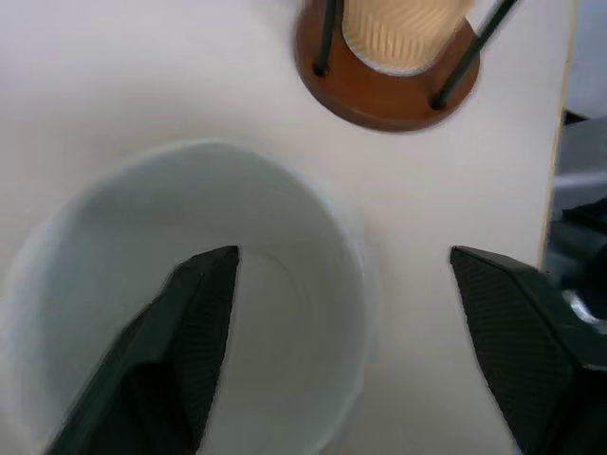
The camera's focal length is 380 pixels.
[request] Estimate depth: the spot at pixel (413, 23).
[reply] 16.0 cm
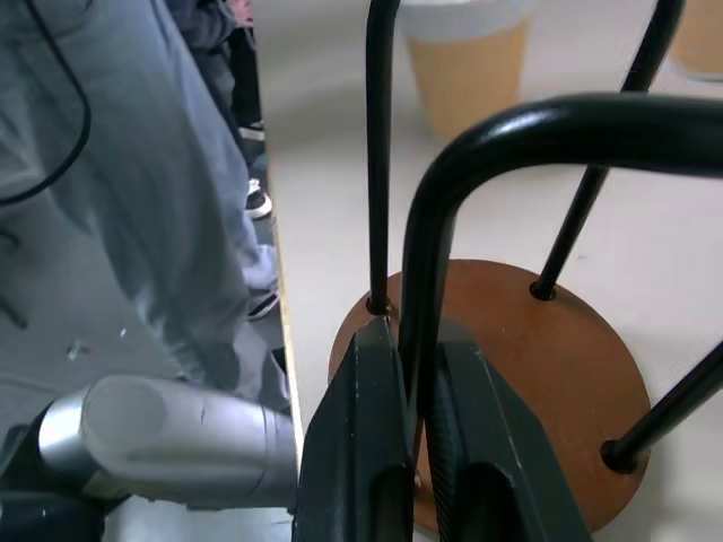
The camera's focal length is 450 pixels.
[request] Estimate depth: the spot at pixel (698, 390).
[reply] 8.8 cm
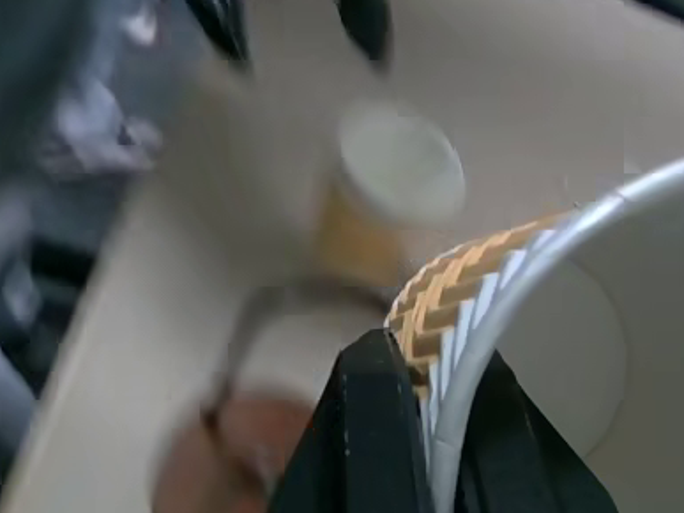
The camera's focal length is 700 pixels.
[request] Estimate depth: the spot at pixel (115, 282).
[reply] 37.5 cm
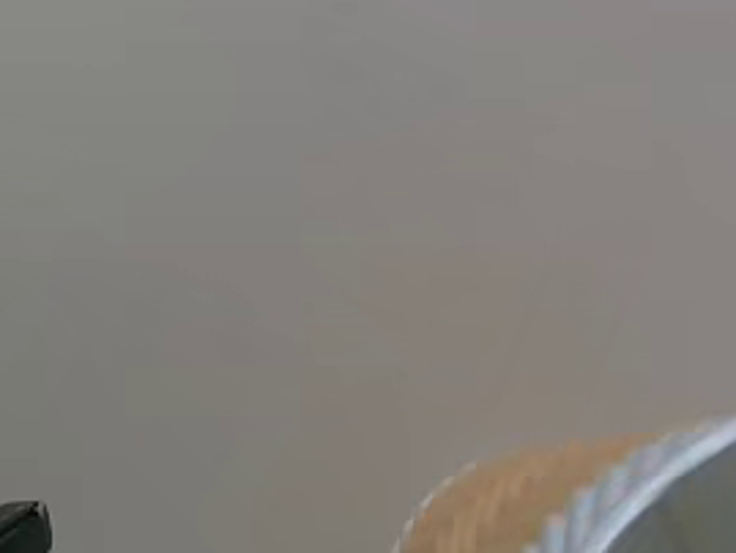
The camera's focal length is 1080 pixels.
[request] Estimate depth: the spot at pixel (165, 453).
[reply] 16.1 cm
